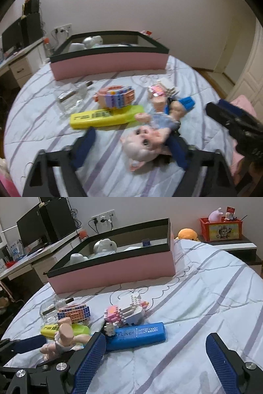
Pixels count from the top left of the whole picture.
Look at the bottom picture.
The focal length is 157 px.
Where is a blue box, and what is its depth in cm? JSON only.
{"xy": [138, 336], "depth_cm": 16.0}
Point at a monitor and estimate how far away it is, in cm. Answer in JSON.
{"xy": [31, 227], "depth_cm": 114.8}
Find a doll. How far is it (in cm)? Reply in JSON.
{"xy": [64, 338], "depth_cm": 12.6}
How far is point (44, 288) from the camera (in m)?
0.364
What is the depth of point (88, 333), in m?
0.190
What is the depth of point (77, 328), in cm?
18.9
